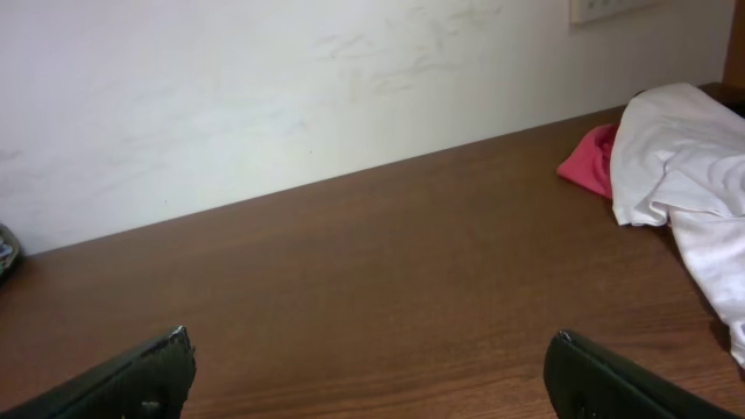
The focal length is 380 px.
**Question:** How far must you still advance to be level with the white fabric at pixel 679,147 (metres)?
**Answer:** 0.304 metres.

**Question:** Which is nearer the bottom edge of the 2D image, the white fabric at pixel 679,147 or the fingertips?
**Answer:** The fingertips.

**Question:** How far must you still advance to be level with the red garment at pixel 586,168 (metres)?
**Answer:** 0.348 metres.

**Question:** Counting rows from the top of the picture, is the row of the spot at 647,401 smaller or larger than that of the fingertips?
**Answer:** Larger.

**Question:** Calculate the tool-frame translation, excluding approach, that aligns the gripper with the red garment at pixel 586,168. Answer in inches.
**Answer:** Right: 9.9 inches, down: 2.7 inches.

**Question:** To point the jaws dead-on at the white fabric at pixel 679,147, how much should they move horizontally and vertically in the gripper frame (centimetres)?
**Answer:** Right: 31.5 centimetres, down: 3.1 centimetres.

